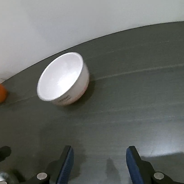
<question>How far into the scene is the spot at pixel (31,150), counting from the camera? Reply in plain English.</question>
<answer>The spot at pixel (31,150) sits about 28.0 centimetres away.</answer>
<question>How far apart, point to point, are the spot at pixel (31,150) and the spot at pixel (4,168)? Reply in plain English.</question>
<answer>14.3 centimetres</answer>
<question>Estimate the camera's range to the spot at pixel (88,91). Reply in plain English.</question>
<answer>It's 28.3 centimetres away.</answer>
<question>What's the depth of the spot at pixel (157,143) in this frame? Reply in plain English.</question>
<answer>Close to 17.1 centimetres.</answer>
